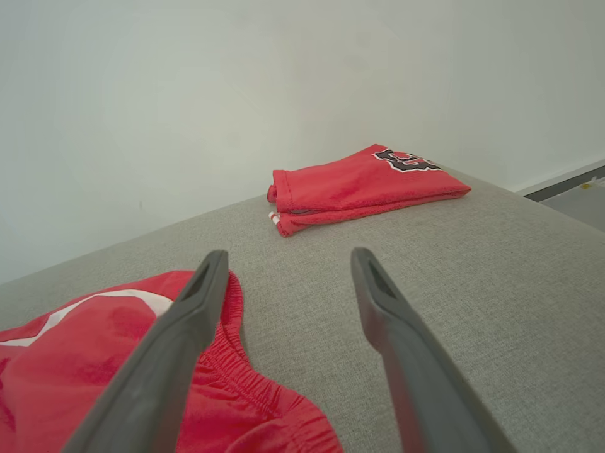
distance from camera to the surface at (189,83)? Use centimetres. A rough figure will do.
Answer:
55 cm, roughly.
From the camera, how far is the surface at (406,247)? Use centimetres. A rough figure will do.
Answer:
28 cm, roughly.
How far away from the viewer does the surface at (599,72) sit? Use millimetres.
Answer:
The depth is 737 mm.
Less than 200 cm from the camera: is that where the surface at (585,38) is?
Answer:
yep
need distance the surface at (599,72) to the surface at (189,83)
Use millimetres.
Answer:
Best guess: 944 mm.
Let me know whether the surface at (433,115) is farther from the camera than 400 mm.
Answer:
yep
